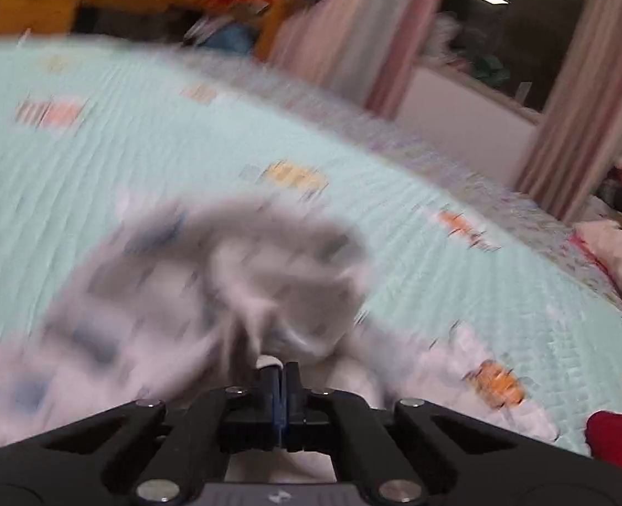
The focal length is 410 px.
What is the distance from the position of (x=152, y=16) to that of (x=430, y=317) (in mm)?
2431

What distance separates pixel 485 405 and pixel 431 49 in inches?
98.37

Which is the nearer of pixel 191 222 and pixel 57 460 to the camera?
pixel 57 460

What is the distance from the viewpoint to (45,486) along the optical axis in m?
0.04

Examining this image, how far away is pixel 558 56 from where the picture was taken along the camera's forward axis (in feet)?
7.12

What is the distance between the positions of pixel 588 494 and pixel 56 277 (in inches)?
10.68

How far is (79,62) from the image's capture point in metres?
0.76

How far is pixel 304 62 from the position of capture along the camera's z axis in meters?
2.33

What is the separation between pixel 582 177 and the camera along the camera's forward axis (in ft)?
6.34

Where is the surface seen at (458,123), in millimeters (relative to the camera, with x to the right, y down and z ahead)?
(882, -771, 2266)

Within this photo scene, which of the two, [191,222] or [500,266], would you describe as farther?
[500,266]

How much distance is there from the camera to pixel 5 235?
0.760 ft

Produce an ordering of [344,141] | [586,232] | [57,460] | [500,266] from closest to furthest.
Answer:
1. [57,460]
2. [500,266]
3. [344,141]
4. [586,232]

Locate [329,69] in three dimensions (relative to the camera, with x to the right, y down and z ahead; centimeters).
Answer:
(12.4, -108.6, 228.5)

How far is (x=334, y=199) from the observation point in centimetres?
53.3

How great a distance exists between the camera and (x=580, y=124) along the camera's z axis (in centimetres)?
187.5

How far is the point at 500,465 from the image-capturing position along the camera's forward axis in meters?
0.06

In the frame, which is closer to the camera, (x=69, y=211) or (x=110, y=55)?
(x=69, y=211)

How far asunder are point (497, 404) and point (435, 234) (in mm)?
330

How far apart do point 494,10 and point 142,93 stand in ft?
8.64

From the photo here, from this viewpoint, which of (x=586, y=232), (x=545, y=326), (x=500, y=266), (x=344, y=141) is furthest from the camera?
(x=586, y=232)

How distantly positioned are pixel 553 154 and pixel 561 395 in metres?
2.12

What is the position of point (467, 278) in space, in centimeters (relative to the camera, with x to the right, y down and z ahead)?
(19.3, 2.9, 48.4)
